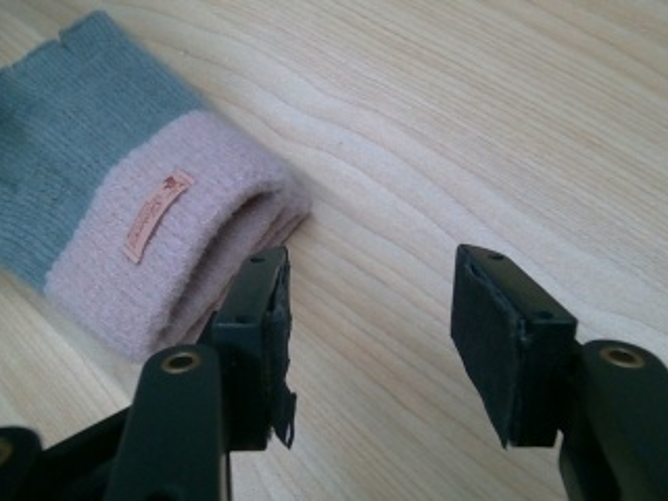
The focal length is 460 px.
[request] How far off is the glove at (101, 209) from the spot at pixel (650, 360) in inches? Reply in plain English.
[reply] The real-world distance between the spot at pixel (650, 360) and the glove at (101, 209) is approximately 6.0 in.
[request] Estimate the distance from the camera to the glove at (101, 209). Give it in inches. Reply in plain English.
[reply] Looking through the camera, the glove at (101, 209) is about 5.9 in away.
[request] Work out how much farther the spot at pixel (9, 111) lies from the camera than the spot at pixel (216, 218) does. Give it in inches. Reply in plain English.
[reply] With the spot at pixel (216, 218) set to zero depth, the spot at pixel (9, 111) sits at 2.2 in.
[request] Report the depth value at the spot at pixel (443, 374). Give it in inches. Reply in plain English.
[reply] In camera coordinates, the spot at pixel (443, 374) has a depth of 6.1 in.
